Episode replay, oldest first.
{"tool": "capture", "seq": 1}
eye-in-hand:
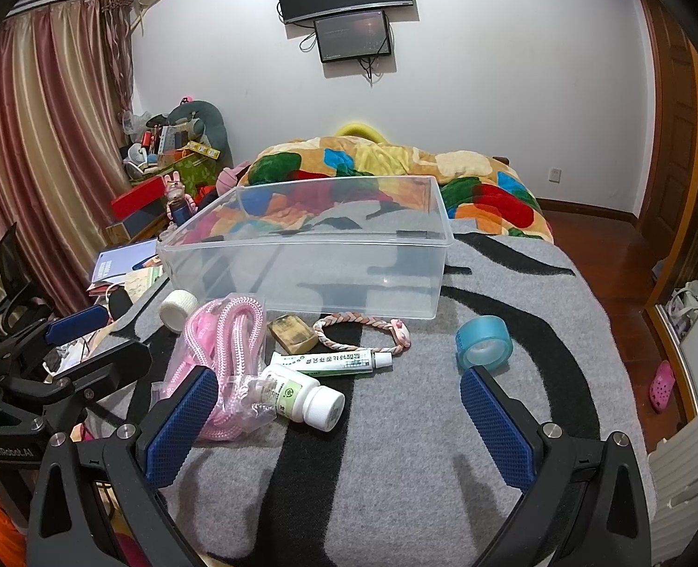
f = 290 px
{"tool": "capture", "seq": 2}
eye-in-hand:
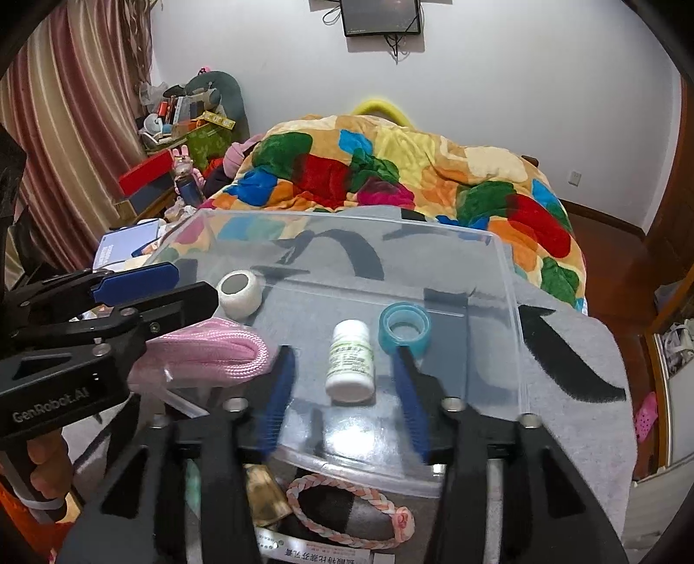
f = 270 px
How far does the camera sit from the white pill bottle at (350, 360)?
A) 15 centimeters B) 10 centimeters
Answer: A
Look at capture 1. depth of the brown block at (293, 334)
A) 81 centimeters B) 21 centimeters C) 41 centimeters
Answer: B
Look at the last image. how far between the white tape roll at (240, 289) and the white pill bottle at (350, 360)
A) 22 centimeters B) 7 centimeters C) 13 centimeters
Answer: C
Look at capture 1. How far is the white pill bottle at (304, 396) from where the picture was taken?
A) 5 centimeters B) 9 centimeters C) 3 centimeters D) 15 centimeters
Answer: D
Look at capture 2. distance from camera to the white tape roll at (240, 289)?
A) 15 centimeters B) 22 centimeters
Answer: B
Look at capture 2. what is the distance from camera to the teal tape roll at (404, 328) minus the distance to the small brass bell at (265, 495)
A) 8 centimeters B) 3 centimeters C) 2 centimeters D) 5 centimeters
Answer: A
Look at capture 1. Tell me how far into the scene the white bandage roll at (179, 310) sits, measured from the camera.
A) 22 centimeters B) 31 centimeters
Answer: A
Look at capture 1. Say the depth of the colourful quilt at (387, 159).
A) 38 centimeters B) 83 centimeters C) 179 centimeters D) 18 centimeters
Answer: B
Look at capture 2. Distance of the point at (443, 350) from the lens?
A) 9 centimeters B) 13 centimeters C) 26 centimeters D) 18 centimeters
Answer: D
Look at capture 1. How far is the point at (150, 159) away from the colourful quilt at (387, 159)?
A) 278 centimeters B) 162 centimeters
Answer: B
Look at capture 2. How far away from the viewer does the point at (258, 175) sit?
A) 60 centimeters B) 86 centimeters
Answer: A
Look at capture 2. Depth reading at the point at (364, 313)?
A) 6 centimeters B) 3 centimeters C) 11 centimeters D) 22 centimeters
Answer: D
